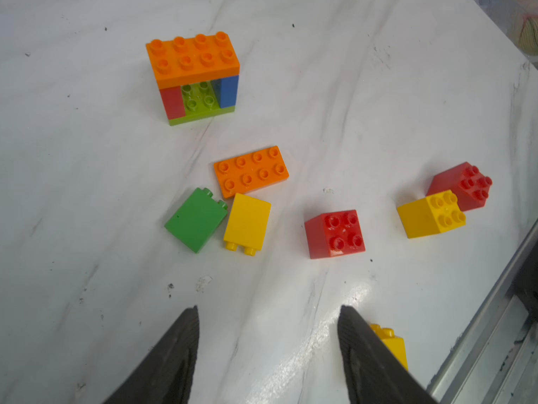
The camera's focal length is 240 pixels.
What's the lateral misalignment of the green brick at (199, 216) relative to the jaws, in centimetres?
5.6 cm left

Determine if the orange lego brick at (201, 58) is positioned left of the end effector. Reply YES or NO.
YES

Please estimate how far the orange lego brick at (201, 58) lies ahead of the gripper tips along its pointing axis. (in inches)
5.3 in

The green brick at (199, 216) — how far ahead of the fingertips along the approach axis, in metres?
0.095 m

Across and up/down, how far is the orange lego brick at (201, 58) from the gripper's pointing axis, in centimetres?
5.1 cm left and 8.8 cm up

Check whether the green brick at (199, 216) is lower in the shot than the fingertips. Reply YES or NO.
NO

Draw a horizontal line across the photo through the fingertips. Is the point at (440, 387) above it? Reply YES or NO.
NO

